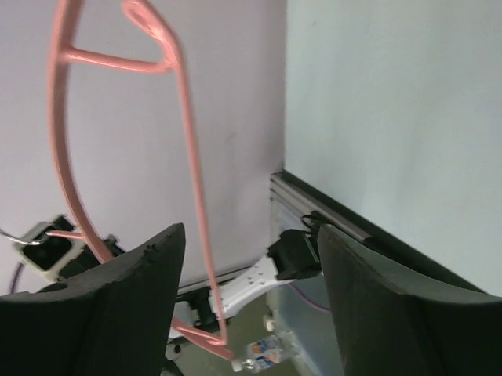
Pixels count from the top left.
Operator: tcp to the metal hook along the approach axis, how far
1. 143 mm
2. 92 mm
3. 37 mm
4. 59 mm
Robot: 2
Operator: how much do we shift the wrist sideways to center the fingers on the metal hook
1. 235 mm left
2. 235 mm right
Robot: 1
